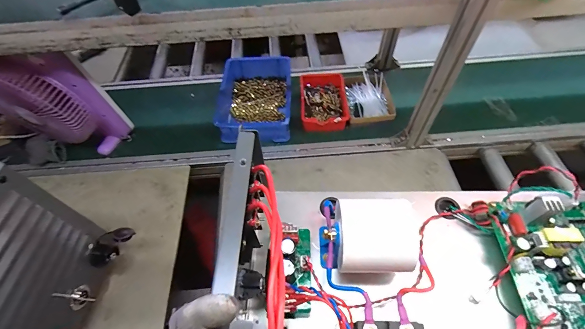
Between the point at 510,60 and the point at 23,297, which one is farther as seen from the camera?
the point at 510,60

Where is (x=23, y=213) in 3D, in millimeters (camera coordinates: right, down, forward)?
(-406, 74, 439)

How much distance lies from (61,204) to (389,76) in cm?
100.2

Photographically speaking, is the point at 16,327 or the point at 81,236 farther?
the point at 81,236

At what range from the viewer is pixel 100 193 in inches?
31.06

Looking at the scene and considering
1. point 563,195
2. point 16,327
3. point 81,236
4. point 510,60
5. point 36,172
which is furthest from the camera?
point 510,60

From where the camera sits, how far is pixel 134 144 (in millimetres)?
869

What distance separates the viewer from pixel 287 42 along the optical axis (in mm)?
1727

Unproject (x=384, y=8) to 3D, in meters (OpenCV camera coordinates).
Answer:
(0.166, -0.280, 0.522)

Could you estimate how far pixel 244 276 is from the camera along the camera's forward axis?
0.892 ft

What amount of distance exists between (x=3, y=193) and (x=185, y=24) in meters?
0.375

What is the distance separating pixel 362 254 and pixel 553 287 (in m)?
0.200

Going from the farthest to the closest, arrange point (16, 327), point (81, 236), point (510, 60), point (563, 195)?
point (510, 60)
point (81, 236)
point (16, 327)
point (563, 195)

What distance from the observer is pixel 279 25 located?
53.8 cm

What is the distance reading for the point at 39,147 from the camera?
820 millimetres

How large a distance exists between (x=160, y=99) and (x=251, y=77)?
0.345 metres

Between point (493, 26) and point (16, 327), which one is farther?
point (493, 26)

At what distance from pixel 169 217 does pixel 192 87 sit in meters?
0.492

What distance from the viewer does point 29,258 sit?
17.86 inches

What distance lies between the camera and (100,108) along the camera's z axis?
74.5 centimetres

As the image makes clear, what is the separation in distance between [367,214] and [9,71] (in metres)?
0.787

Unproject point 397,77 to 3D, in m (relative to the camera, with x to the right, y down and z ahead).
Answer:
(0.378, -0.315, 1.046)

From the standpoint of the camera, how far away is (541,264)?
295mm
